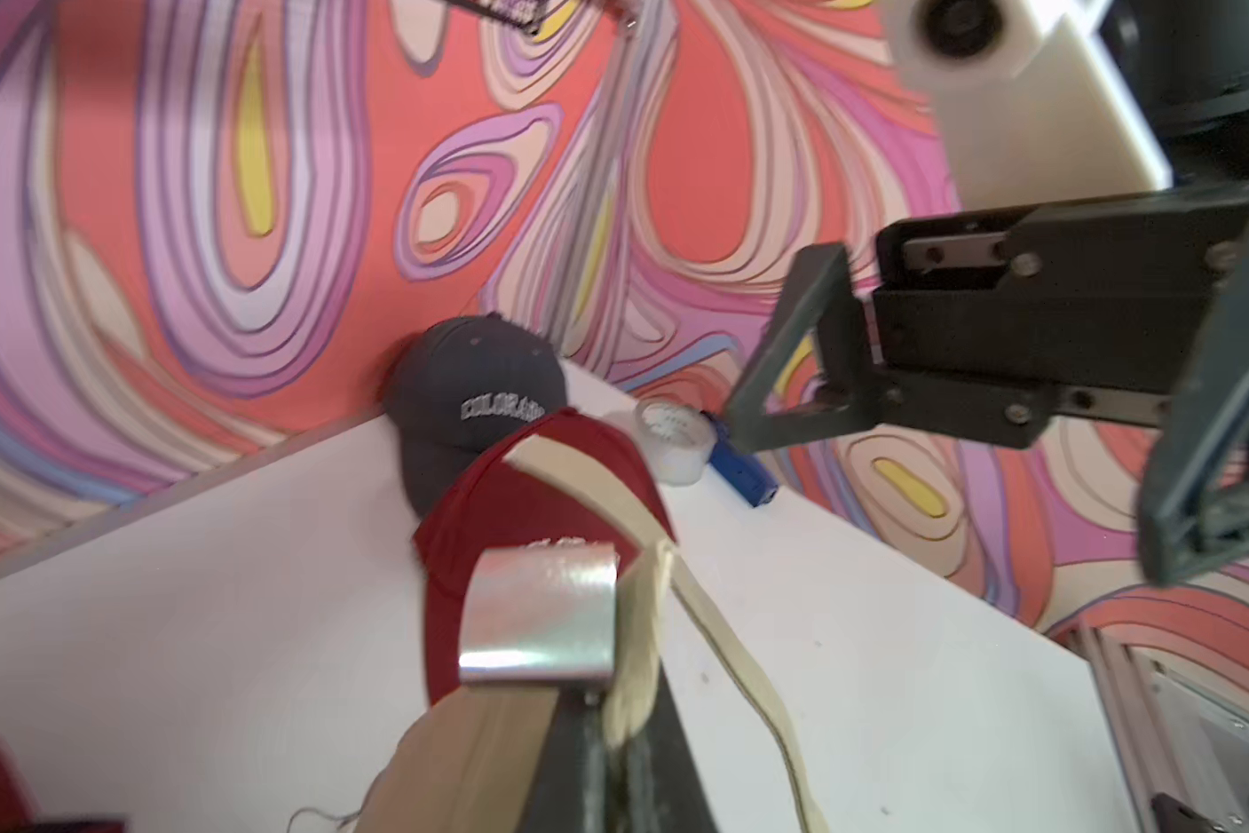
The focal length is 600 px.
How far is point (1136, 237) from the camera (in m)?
0.159
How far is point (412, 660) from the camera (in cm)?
39.6
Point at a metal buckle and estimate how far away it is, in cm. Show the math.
Pixel: (538, 615)
Endpoints: (462, 611), (614, 611)
Span in pixels = 614 - 462 = 152 px
Actual span ~ 2.1 cm
Distance = focal length * actual span / span in pixels = 600 * 2.1 / 152 = 8.3 cm
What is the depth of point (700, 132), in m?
0.767
